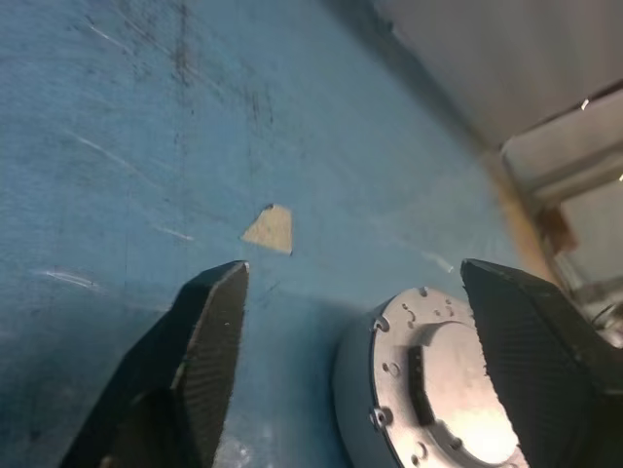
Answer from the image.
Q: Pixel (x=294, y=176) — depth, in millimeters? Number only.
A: 210
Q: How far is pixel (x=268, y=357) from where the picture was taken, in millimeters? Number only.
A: 146
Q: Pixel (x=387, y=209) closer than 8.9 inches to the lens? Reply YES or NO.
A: NO.
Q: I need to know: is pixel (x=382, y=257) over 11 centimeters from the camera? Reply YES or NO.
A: YES.
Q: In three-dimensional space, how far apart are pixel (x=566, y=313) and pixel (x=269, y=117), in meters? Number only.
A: 0.180
